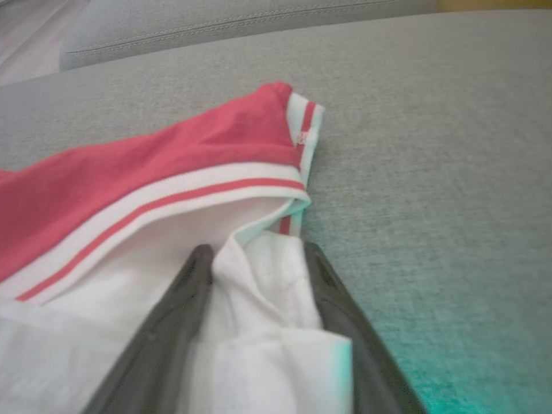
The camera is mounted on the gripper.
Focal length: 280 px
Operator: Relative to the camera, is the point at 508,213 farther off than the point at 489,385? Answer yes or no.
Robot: yes
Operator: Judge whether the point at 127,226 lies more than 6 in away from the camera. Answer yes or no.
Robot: no
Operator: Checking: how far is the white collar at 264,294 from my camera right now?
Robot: 3.4 in
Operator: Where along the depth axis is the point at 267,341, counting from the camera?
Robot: 2.9 in
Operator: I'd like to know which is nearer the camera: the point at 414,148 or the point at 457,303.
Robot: the point at 457,303
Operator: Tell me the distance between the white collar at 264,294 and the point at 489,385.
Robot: 2.5 in
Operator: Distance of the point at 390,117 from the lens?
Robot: 5.6 in
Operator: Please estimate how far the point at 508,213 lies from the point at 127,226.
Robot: 5.1 in
